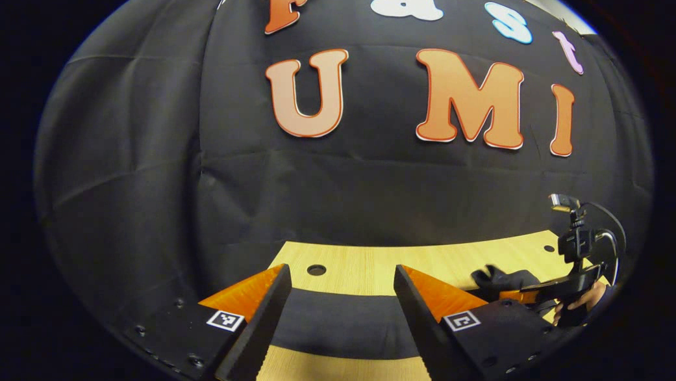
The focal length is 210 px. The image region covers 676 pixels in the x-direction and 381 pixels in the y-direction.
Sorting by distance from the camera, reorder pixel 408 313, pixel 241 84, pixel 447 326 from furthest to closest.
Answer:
pixel 241 84, pixel 408 313, pixel 447 326

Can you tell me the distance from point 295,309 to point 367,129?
0.567m

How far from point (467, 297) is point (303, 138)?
0.617 meters

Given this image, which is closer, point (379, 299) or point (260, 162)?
point (379, 299)

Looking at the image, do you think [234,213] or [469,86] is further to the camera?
[234,213]

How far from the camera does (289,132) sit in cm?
61.8

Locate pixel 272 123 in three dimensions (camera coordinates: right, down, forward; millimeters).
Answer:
(-216, -247, 623)

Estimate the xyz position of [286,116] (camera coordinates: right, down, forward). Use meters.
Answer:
(-0.162, -0.259, 0.597)

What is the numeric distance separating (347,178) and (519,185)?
61.9 centimetres

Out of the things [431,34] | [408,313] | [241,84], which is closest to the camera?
[408,313]

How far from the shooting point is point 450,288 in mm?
106

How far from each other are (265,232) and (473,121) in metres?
0.841

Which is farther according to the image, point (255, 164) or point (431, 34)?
point (255, 164)

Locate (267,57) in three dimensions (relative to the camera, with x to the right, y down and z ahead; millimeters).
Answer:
(-241, -496, 530)

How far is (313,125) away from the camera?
0.592 metres

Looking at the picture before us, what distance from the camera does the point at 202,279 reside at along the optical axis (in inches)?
23.66

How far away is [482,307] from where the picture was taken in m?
0.069

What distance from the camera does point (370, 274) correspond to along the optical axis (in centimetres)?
55.2

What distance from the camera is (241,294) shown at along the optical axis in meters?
0.103

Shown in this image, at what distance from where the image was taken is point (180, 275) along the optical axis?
0.493 metres

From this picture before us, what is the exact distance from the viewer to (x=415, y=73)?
471mm

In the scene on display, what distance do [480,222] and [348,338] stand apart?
0.606m

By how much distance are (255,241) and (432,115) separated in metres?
0.811
